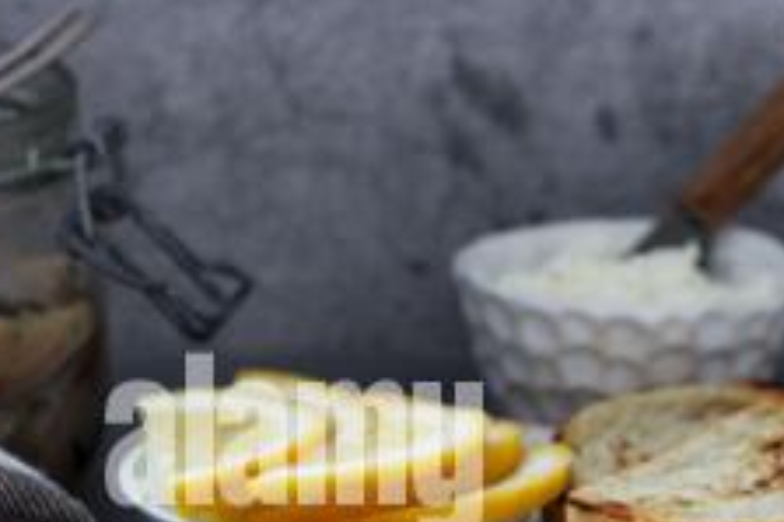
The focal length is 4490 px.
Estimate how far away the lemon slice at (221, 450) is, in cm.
105.4
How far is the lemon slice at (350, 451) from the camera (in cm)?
102.9
